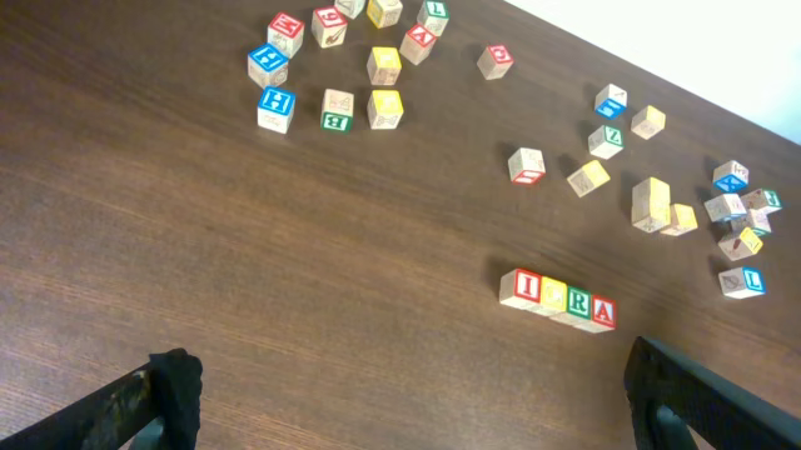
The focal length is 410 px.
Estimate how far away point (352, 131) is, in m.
0.453
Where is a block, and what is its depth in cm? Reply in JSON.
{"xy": [591, 176], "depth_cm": 50.0}
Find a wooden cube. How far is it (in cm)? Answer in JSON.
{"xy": [527, 163], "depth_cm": 47.4}
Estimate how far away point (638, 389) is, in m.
0.089
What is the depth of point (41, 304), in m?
0.307
